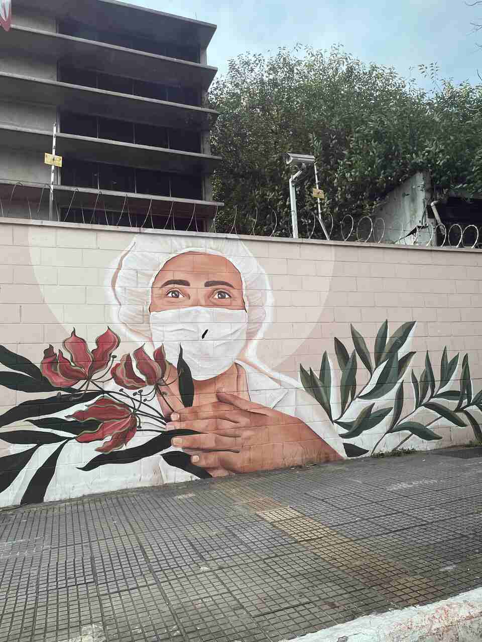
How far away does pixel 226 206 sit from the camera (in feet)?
68.8

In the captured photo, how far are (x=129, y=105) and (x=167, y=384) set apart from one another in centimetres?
1872

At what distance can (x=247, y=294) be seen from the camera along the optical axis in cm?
656

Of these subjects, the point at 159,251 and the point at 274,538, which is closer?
the point at 274,538

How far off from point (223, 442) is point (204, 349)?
1231 mm

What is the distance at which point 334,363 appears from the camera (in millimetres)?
6918

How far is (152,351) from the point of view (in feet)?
19.8

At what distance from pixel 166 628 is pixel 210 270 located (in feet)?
14.4

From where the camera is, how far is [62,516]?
4.89 metres

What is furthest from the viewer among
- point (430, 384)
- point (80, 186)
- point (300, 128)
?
point (80, 186)

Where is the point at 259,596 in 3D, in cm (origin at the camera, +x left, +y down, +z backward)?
(-12, 180, -313)

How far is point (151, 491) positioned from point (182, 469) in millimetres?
509

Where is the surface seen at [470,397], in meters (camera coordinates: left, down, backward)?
(-3.69, 1.24, -7.70)

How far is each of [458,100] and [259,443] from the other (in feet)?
37.8

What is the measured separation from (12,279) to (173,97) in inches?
818

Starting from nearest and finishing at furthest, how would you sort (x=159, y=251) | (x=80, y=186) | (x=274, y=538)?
(x=274, y=538) → (x=159, y=251) → (x=80, y=186)

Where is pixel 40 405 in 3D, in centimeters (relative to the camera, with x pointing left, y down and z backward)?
(229, 96, -548)

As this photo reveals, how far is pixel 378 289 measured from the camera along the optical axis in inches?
287

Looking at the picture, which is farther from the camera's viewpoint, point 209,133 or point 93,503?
point 209,133

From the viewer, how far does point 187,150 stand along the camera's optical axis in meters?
23.2

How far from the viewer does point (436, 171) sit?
39.0ft

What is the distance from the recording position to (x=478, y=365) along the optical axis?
779cm
